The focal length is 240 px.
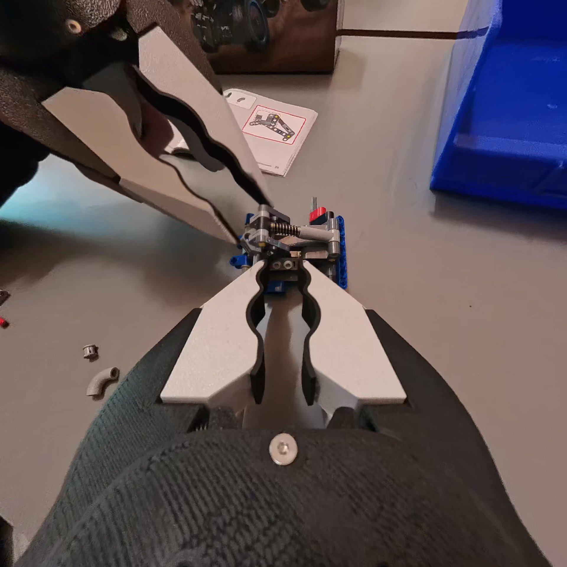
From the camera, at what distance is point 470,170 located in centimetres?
16.3

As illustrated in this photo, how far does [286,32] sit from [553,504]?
43.9 centimetres

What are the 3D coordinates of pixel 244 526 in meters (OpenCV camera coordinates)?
(-0.007, 0.041, 0.040)

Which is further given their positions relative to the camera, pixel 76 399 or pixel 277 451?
pixel 76 399

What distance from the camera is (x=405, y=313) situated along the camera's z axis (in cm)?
16.1

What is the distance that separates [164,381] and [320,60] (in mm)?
377

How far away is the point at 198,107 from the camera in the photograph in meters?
0.13

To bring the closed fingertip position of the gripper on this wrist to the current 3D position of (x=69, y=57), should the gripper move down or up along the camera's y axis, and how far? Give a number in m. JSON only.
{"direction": "up", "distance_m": 0.088}

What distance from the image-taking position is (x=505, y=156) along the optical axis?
148 millimetres

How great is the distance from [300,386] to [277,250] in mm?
85

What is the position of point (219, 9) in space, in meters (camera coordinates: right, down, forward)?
(-0.071, -0.307, 0.266)

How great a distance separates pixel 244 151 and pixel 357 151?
14.7cm

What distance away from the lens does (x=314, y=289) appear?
105 millimetres

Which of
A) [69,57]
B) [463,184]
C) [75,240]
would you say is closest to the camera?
[69,57]

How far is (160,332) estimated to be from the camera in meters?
0.17

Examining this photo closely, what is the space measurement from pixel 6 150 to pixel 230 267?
185 millimetres

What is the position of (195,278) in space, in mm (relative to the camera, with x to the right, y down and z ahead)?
(-70, -4, 190)

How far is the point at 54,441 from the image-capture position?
14.8 cm

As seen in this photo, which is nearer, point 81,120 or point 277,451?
point 277,451

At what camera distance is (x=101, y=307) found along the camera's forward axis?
186mm

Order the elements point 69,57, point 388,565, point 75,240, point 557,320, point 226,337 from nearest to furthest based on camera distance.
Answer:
point 388,565 → point 226,337 → point 69,57 → point 557,320 → point 75,240

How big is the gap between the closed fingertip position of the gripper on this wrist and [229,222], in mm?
86

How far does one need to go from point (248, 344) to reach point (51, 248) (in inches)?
9.89

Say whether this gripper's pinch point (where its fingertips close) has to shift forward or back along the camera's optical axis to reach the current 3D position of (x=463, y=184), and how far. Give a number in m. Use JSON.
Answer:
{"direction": "forward", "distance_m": 0.032}

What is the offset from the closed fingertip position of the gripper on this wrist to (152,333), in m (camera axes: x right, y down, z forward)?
(-0.096, 0.051, 0.021)

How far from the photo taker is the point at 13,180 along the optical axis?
199 mm

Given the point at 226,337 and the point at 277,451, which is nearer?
the point at 277,451
